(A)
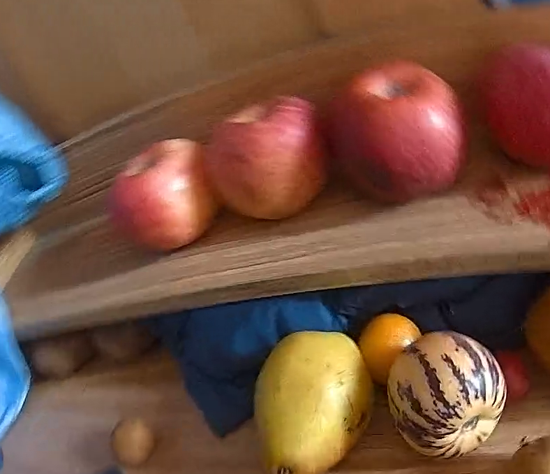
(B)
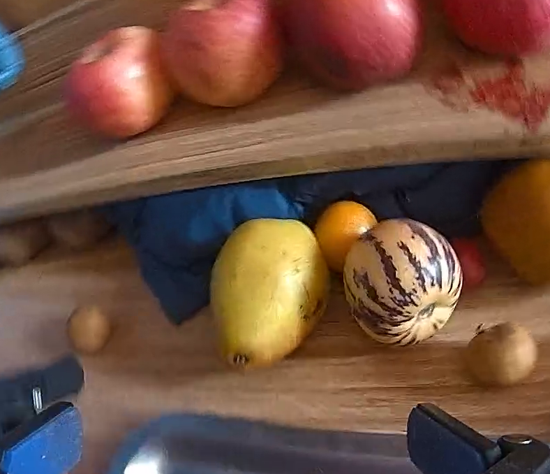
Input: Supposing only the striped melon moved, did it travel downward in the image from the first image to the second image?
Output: no
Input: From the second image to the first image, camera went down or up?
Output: up
